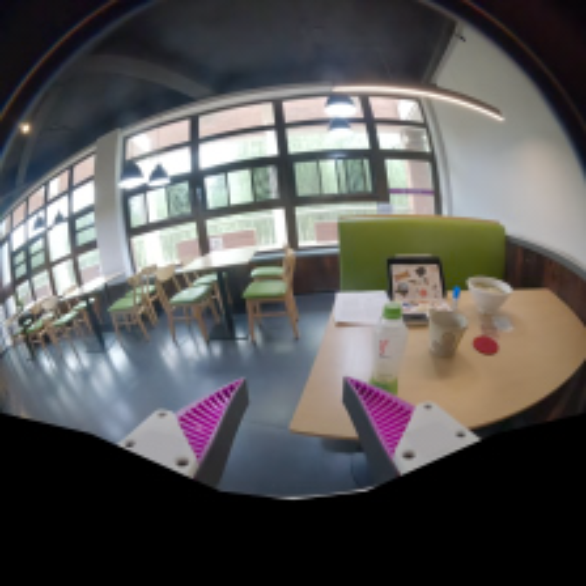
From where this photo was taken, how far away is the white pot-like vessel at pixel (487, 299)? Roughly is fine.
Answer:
Somewhere near 54 cm.
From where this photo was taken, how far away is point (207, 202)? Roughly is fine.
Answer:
Somewhere near 309 cm.
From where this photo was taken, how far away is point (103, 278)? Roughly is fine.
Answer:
Somewhere near 241 cm.
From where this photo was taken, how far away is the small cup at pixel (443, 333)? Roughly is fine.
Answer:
Somewhere near 43 cm.
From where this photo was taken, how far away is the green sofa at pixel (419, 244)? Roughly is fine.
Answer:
Somewhere near 128 cm.
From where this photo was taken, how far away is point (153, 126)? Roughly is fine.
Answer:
Somewhere near 236 cm.
